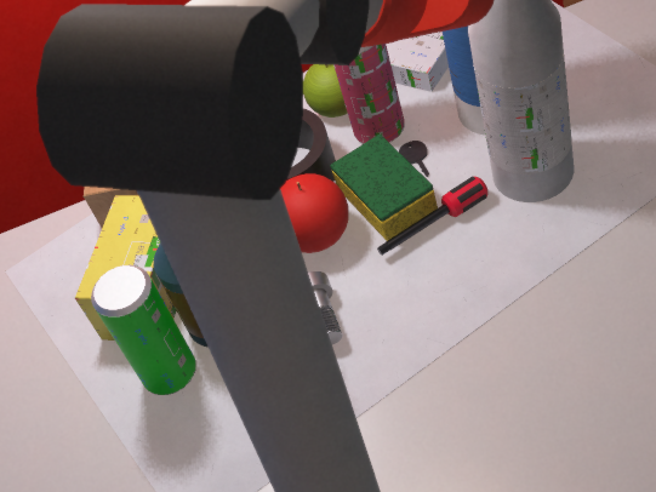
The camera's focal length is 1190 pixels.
Prompt: Less than 70 cm between the lens and the spot at x=104, y=12? True or false?
Response: True.

Prompt: Is distance camera to the screwdriver located at x=450, y=206 smaller than 300 cm? True or false?
Response: True.

Prompt: Does the spot at x=399, y=51 lie beyond 300 cm of the camera? True or false?
Response: False.

